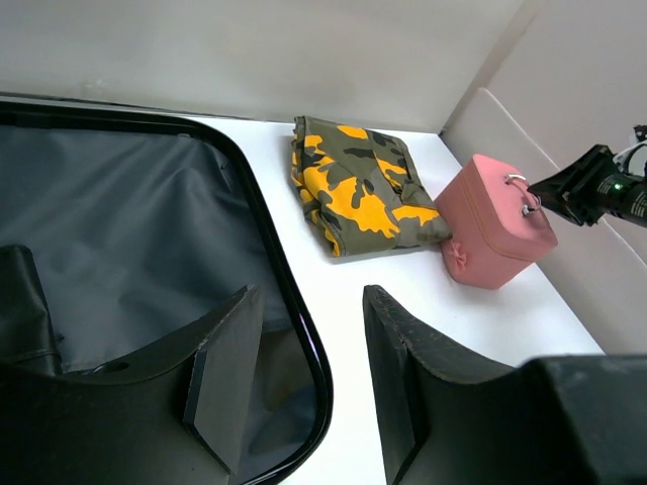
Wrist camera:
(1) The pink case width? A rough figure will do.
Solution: 18 cm
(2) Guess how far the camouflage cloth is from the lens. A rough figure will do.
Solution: 65 cm
